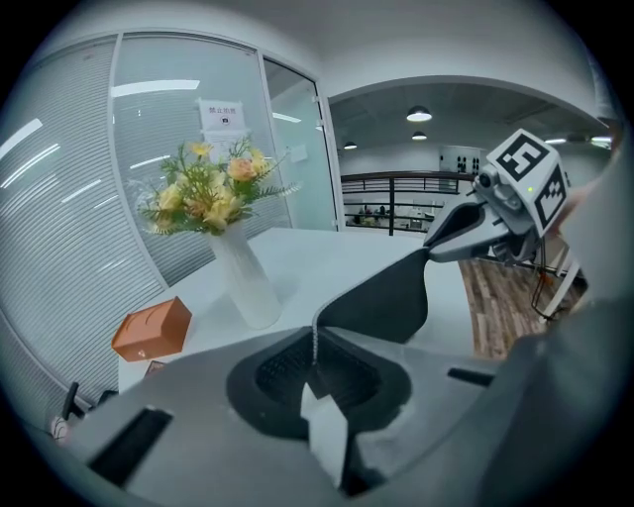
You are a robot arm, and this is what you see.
<question>Could you figure out which of the spot at (226,260) and the spot at (327,143) is farther away?</question>
<answer>The spot at (327,143).</answer>
<question>Depth estimate for the white vase at (242,283), please.</question>
<answer>25.9 cm.</answer>
<question>what's the real distance the spot at (350,284) to the spot at (391,153)</question>
<answer>573.6 cm.</answer>
<question>Please report the distance between the lens and the spot at (201,217).</question>
<answer>17.8 cm.</answer>
<question>How far does the spot at (391,153) lie from the point of view of this shot?</question>
<answer>420.3 cm.</answer>
<question>Which one's further back, the spot at (343,152) or the spot at (235,278)?</question>
<answer>The spot at (343,152).</answer>
<question>The spot at (350,284): less than 30 cm from camera?</question>
<answer>No.</answer>
